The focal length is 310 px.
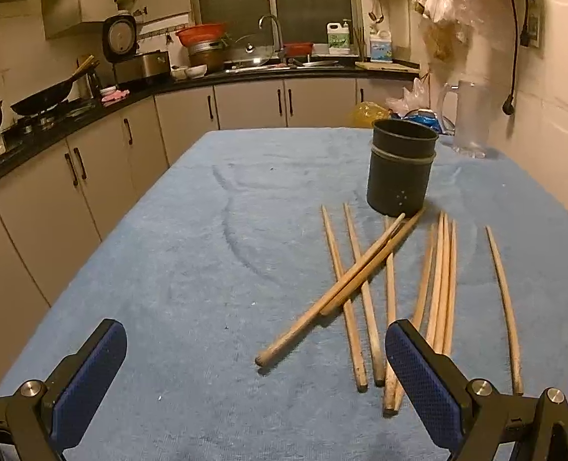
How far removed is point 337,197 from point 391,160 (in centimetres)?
9.7

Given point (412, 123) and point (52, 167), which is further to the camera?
point (52, 167)

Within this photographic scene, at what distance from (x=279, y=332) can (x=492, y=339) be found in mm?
177

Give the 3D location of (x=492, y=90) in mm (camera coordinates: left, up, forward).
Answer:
(-659, 430, 718)

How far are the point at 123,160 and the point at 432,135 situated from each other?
4.228ft

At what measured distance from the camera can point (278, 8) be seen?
167.6cm

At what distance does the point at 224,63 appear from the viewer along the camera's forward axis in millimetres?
1809

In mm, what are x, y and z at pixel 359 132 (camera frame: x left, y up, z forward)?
(-170, 216, 643)

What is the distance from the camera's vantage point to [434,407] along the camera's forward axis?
71mm

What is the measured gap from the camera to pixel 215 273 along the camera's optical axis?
0.922ft

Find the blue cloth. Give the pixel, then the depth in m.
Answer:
(210,250), 0.311 m

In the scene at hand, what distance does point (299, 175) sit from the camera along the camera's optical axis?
45.6 cm

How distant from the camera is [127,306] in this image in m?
0.242

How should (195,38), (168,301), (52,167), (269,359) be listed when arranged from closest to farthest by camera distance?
1. (269,359)
2. (168,301)
3. (52,167)
4. (195,38)

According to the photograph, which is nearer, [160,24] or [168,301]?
[168,301]

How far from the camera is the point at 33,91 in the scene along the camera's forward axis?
1056mm

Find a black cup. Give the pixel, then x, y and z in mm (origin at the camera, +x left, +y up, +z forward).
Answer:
[401,171], at (-132, 66, 321)

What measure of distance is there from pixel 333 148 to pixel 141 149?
1184 millimetres

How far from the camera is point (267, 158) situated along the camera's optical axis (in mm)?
518
